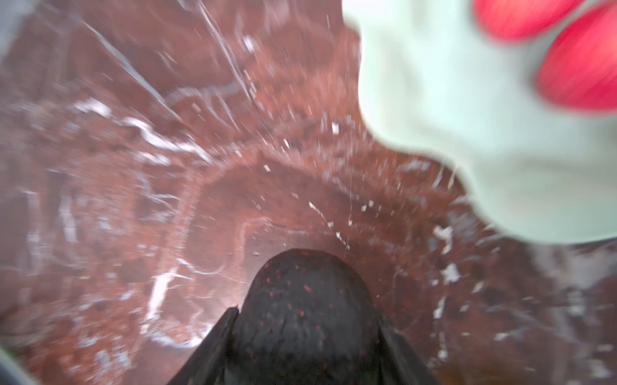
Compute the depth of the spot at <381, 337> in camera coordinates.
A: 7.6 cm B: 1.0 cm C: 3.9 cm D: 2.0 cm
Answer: A
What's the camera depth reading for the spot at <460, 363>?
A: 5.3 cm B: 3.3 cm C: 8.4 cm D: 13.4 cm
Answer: D
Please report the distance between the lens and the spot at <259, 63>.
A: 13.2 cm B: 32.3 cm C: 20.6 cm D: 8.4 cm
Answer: C
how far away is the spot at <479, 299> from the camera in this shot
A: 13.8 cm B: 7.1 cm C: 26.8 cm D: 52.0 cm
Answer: A
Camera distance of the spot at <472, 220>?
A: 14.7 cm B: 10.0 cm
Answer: A
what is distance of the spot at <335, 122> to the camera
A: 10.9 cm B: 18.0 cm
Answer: B
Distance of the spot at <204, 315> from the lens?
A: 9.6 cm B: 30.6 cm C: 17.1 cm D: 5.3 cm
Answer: C
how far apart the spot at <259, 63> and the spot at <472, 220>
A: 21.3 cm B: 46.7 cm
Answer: A
